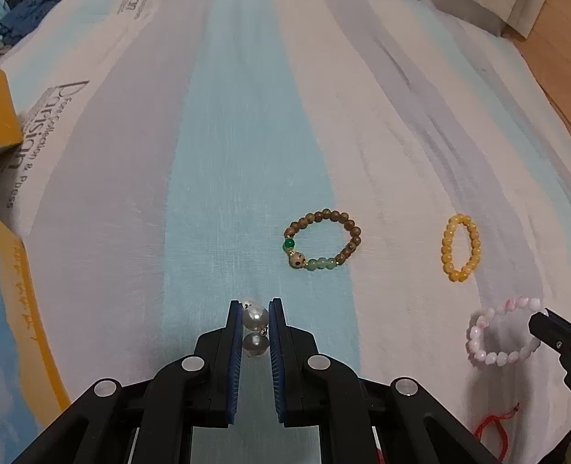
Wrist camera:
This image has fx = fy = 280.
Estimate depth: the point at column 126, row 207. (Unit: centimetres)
I'd say 22.3 cm.
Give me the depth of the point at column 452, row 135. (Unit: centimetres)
36.2 cm or so.
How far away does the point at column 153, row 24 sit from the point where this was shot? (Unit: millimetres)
It's about 443 mm away.
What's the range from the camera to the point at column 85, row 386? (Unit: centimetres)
It's 14.7 cm away.
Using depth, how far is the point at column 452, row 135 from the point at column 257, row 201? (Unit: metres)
They're about 0.328 m apart.
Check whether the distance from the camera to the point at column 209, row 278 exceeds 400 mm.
No
